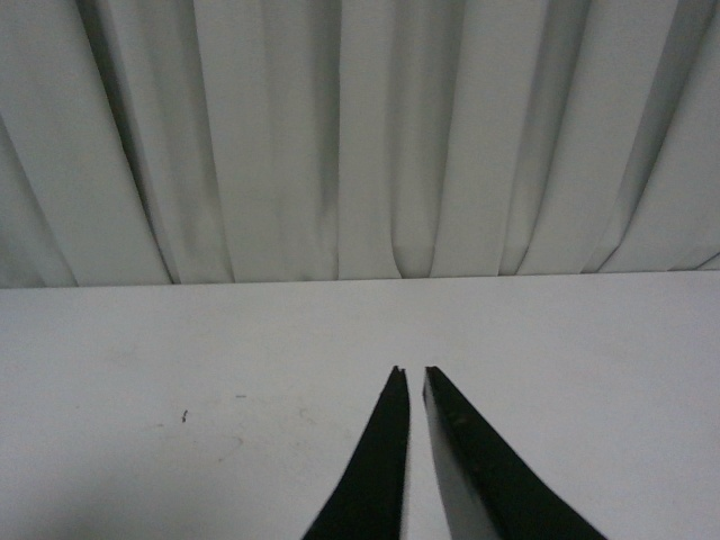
Distance of pixel x=600, y=515 from the lens (cm)? Leave out the unit. Answer: 34.3
Give me the range from the camera to pixel x=372, y=30. Use cm. Leave out the unit. Answer: 42.1
Along the viewing direction, how far away is pixel x=609, y=65 (cm)? Leave out the unit. Answer: 44.7
distance from camera to pixel x=351, y=61 (cm)? Leave out the unit. Answer: 43.8
For this image, determine the depth of pixel x=194, y=414. Use cm. Leave out the unit. Answer: 43.6
Please report the distance between the lens and pixel x=266, y=412. Use cm. Leave out the unit. Answer: 43.8
Determine the distance from pixel x=609, y=65 to pixel x=266, y=412. Use cm. Leave out the unit. Answer: 48.7
Does pixel x=168, y=300 sit beyond the 30 centimeters mark from the camera? Answer: yes
